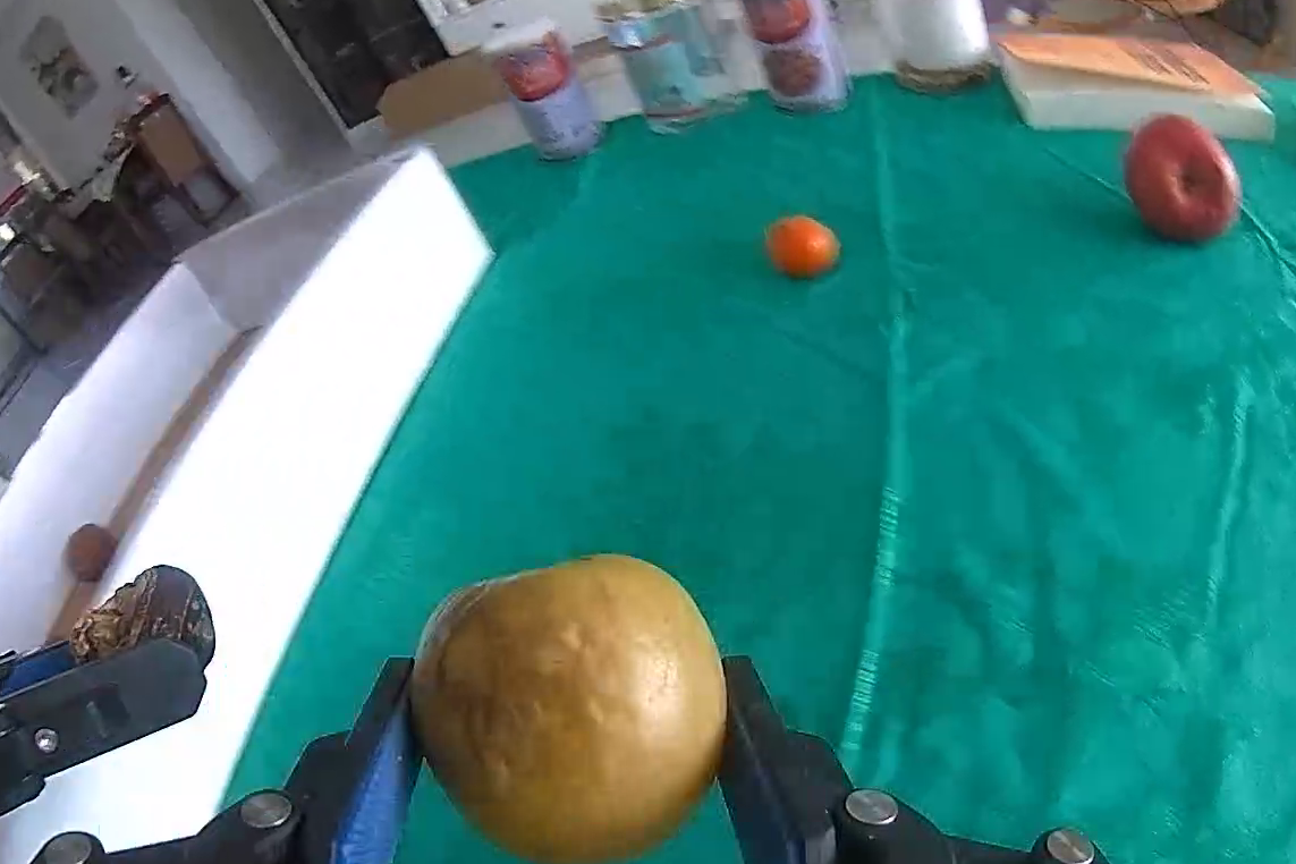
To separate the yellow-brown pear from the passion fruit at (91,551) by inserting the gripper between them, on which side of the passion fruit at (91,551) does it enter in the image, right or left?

Right

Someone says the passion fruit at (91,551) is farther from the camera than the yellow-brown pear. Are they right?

Yes

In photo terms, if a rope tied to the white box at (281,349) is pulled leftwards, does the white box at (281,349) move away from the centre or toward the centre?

Away from the centre

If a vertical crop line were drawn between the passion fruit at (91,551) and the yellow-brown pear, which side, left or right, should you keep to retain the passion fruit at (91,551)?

Left

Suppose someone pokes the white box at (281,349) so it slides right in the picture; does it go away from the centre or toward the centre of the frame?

Toward the centre

